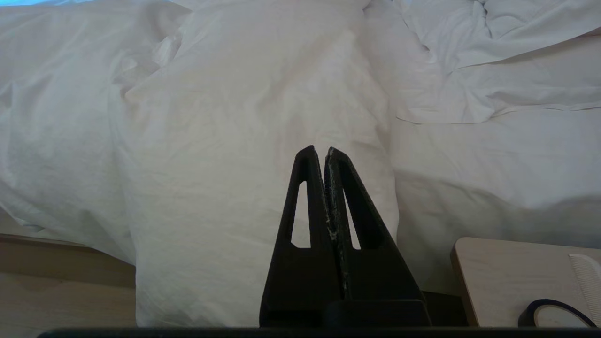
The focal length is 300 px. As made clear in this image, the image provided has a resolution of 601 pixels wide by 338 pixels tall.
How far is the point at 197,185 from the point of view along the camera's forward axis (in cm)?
30.6

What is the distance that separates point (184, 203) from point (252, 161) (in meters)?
0.08

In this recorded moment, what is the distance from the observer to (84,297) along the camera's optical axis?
0.80 meters

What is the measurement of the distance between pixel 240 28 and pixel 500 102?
0.36 m

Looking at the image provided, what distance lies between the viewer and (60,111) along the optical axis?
385 millimetres

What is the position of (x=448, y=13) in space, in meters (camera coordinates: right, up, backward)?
(0.281, 0.301, -0.577)

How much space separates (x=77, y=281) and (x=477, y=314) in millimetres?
964

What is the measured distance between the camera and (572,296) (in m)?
0.29

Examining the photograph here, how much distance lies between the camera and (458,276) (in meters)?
0.32

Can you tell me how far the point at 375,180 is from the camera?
1.064 feet

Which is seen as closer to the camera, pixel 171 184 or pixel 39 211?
pixel 171 184

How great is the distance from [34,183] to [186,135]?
9.20 inches

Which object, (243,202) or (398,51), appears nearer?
(243,202)

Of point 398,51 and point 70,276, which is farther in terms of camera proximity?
point 70,276

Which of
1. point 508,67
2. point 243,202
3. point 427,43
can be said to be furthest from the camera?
point 427,43

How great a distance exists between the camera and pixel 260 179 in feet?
1.00

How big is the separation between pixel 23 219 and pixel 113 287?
43.9cm

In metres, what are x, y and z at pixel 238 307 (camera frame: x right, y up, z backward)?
(-0.062, -0.134, -0.297)

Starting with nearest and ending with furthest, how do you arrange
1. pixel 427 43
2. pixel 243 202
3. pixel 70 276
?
pixel 243 202
pixel 427 43
pixel 70 276

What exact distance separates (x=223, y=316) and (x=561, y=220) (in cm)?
39.6

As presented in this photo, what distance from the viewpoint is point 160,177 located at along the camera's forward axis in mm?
310

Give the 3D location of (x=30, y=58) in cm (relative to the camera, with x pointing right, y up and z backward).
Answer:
(-39.5, 16.3, -43.9)

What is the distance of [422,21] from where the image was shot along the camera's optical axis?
68.1 cm
